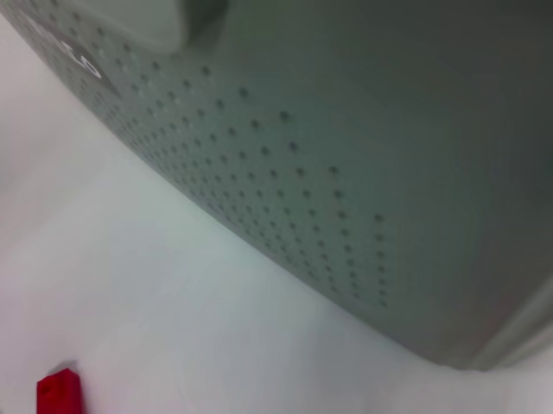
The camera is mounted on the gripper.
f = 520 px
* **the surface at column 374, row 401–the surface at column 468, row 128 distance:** 162 mm
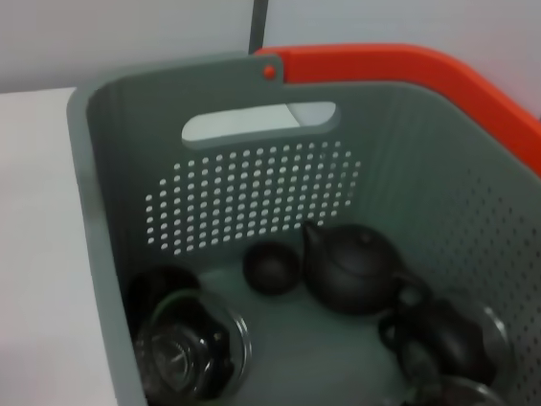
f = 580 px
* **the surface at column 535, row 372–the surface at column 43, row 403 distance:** 318 mm
